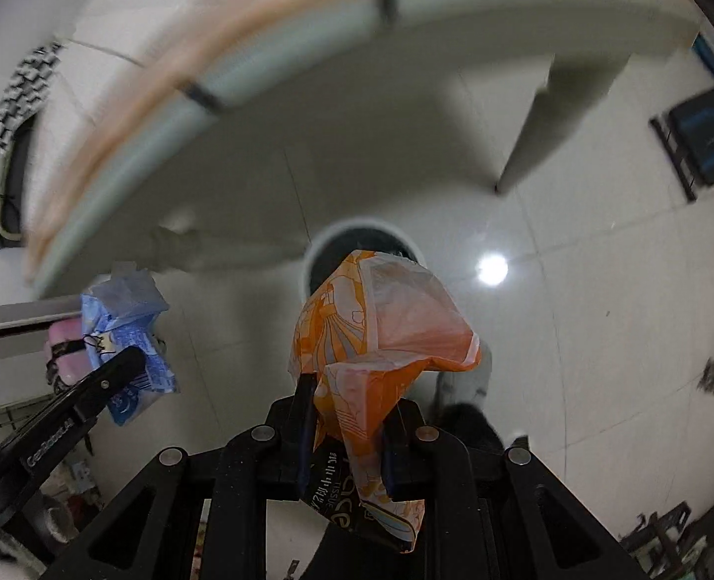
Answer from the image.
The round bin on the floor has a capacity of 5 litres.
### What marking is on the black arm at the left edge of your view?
It has white lettering printed along it.

### How much distance lies between the point at (202, 132) and the spot at (376, 332), point to point (mm)? Roughly is fine.
130mm

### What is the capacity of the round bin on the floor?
5 litres

### Need depth of the spot at (376, 332) from the camera. I need it in mm. Roughly is fine.
102mm

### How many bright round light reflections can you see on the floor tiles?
There is one bright round reflection on the floor.

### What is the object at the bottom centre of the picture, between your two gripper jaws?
It is a crumpled orange and white plastic bag or wrapper.

### In this picture, how far from the camera is the point at (449, 55) (mm)? Roughly is fine.
693mm

